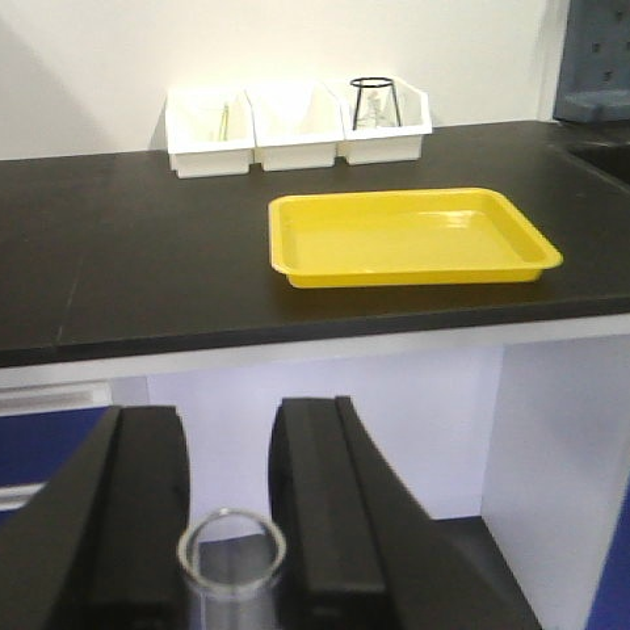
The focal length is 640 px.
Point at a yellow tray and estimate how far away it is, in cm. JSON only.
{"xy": [445, 235], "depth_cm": 89.8}
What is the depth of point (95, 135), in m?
1.353
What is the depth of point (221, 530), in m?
0.094
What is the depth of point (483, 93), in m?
1.356
